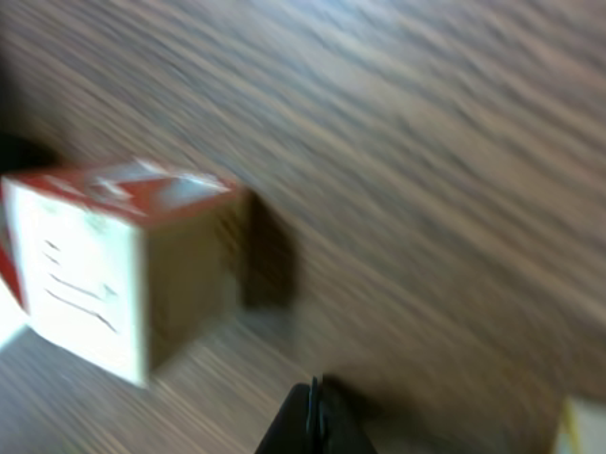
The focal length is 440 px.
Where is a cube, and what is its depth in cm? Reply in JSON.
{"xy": [128, 228], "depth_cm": 6.6}
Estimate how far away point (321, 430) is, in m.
0.078
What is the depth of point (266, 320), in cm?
9.7
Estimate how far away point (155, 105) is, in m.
0.092
